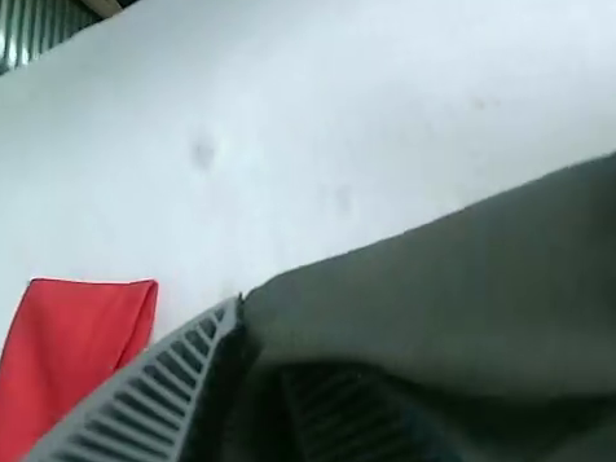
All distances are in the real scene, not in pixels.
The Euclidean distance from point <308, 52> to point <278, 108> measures 3.4 cm.
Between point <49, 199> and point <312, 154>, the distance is 16.0 cm.
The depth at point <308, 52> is 29.2 cm.
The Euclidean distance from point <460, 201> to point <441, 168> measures 1.7 cm.
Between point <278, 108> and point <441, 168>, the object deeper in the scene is point <278, 108>.
